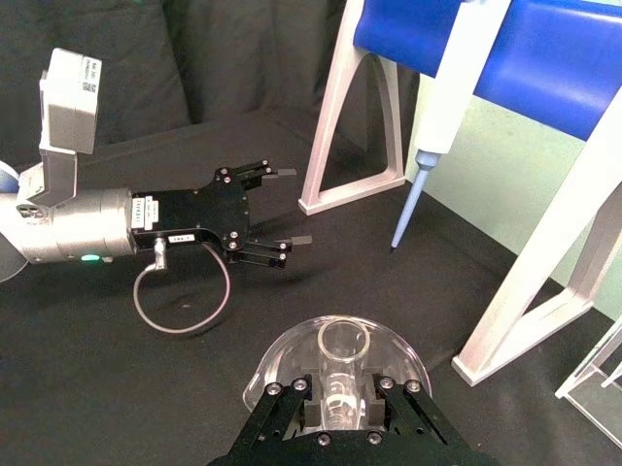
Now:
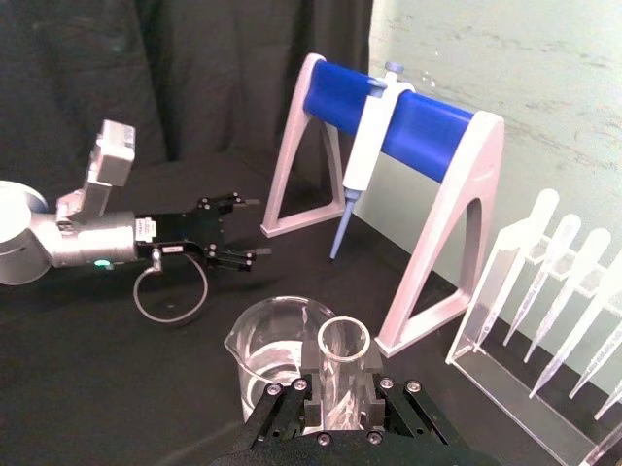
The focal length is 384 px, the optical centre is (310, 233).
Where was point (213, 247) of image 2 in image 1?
[234, 235]
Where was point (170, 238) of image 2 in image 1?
[177, 224]
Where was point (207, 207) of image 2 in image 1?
[227, 180]
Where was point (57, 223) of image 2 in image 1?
[18, 208]
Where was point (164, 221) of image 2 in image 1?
[170, 201]
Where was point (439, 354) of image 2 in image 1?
[545, 383]
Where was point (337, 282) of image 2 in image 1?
[397, 275]
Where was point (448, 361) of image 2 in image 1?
[559, 394]
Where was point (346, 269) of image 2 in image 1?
[410, 259]
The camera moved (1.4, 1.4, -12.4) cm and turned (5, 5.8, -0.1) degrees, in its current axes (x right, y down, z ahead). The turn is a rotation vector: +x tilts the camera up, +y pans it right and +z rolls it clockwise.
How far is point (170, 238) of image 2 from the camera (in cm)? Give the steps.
In image 1: (177, 224)
Lens distortion: small
With the camera's turn undone = (177, 224) rotated by (-5, -5.8, 0.1) degrees = (131, 258)
Disparity in x = 131 - 170 = -39 px
Pixels from centre = 131 - 310 = -179 px
Depth = (focal length * move right - pixels from centre * move ahead) / disparity = (384 * 1.4 - (-179) * (-12.4)) / (-39) = (537.6 - 2219.6) / (-39) = -1682 / (-39) = 43.1 cm
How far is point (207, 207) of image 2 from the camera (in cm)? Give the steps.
In image 1: (227, 180)
Lens distortion: small
With the camera's turn undone = (227, 180) rotated by (-5, -5.8, 0.1) degrees = (186, 213)
Disparity in x = 186 - 207 = -21 px
Pixels from centre = 186 - 310 = -124 px
Depth = (focal length * move right - pixels from centre * move ahead) / disparity = (384 * 1.4 - (-124) * (-12.4)) / (-21) = (537.6 - 1537.6) / (-21) = -1000 / (-21) = 47.6 cm
